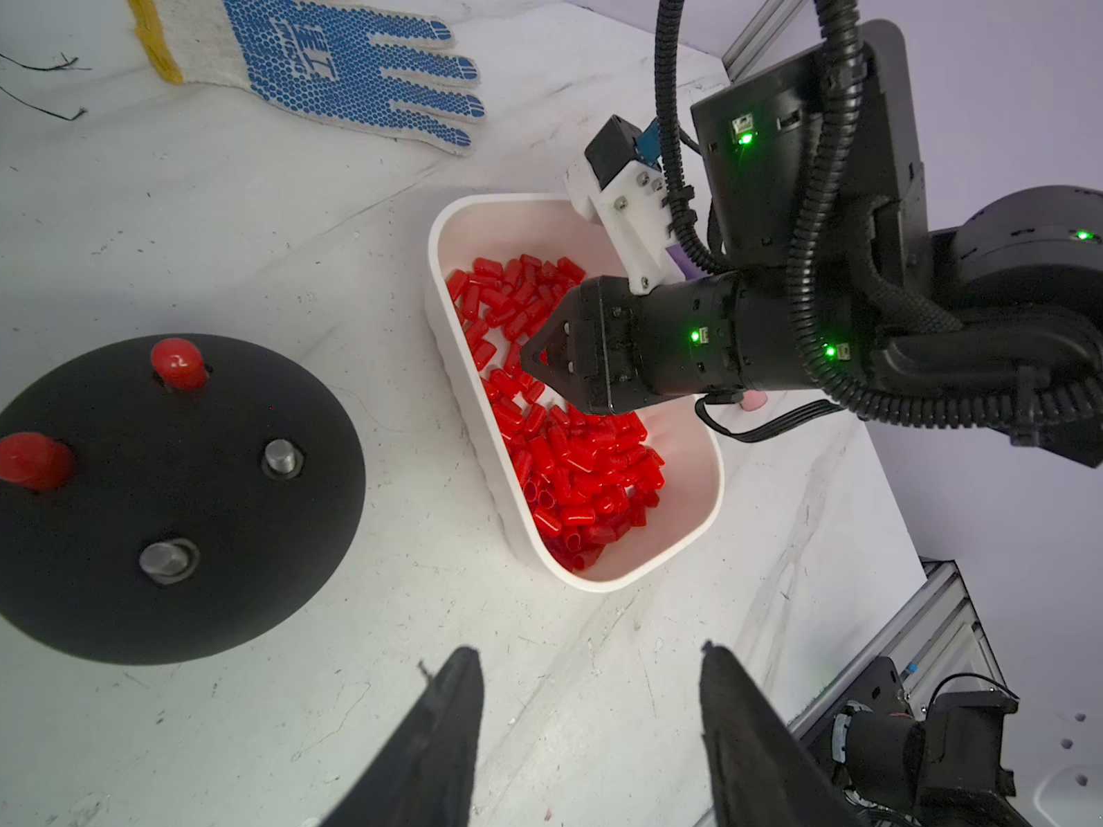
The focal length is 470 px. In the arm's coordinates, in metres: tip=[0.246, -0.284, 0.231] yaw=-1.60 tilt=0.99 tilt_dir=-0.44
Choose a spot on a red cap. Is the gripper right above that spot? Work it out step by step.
Red cap: at (178, 361)
Where the gripper would land: (402, 642)
Error right in the image ≈ -0.101 m
Error up in the image ≈ 0.079 m
Image right, in the arm's axes = (cos(yaw), sin(yaw)) = (cos(-1.60), sin(-1.60)) = (-0.029, -1.000)
Image up, in the arm's axes = (-sin(yaw), cos(yaw)) = (1.000, -0.029)
Move = error right × image right + error up × image up = -0.101 × (-0.029, -1.000) + 0.079 × (1.000, -0.029) = (0.082, 0.099) m
Goal = tip + move = (0.246, -0.284) + (0.082, 0.099) = (0.328, -0.185) m
Length of the move = √(0.082² + 0.099²) = 0.129 m
Lined up (within 0.02 m)? 0.129 ≥ 0.02, so no
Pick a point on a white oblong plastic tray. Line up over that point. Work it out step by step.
White oblong plastic tray: at (502, 226)
Where the gripper would land: (402, 642)
Error right in the image ≈ 0.019 m
Error up in the image ≈ 0.251 m
Image right, in the arm's axes = (cos(yaw), sin(yaw)) = (cos(-1.60), sin(-1.60)) = (-0.029, -1.000)
Image up, in the arm's axes = (-sin(yaw), cos(yaw)) = (1.000, -0.029)
Move = error right × image right + error up × image up = 0.019 × (-0.029, -1.000) + 0.251 × (1.000, -0.029) = (0.250, -0.026) m
Goal = tip + move = (0.246, -0.284) + (0.250, -0.026) = (0.496, -0.310) m
Length of the move = √(0.250² + (-0.026)²) = 0.251 m
Lined up to begin with (within 0.02 m)? 0.251 ≥ 0.02, so no
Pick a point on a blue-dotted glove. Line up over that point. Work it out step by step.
Blue-dotted glove: at (344, 64)
Where the gripper would land: (402, 642)
Error right in the image ≈ -0.100 m
Error up in the image ≈ 0.364 m
Image right, in the arm's axes = (cos(yaw), sin(yaw)) = (cos(-1.60), sin(-1.60)) = (-0.029, -1.000)
Image up, in the arm's axes = (-sin(yaw), cos(yaw)) = (1.000, -0.029)
Move = error right × image right + error up × image up = -0.100 × (-0.029, -1.000) + 0.364 × (1.000, -0.029) = (0.367, 0.089) m
Goal = tip + move = (0.246, -0.284) + (0.367, 0.089) = (0.613, -0.195) m
Length of the move = √(0.367² + 0.089²) = 0.378 m
Lined up to begin with (within 0.02 m)? 0.378 ≥ 0.02, so no
